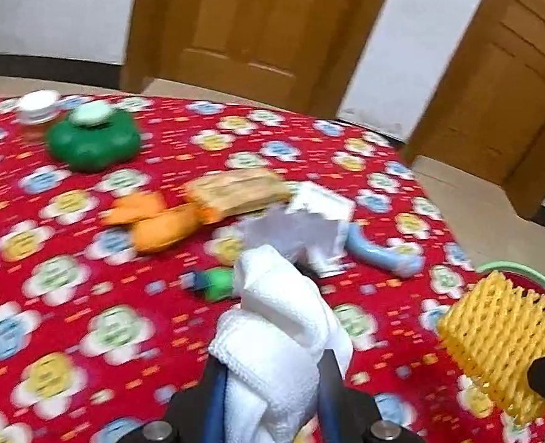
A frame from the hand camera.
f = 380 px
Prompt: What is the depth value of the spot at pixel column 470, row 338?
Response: ~17.2cm.

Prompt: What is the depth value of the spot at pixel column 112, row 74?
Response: ~153.1cm.

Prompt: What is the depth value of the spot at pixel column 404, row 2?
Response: ~125.4cm.

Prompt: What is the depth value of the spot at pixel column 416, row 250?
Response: ~34.2cm.

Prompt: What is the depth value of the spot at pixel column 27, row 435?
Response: ~14.2cm.

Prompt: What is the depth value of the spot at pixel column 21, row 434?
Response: ~14.2cm.

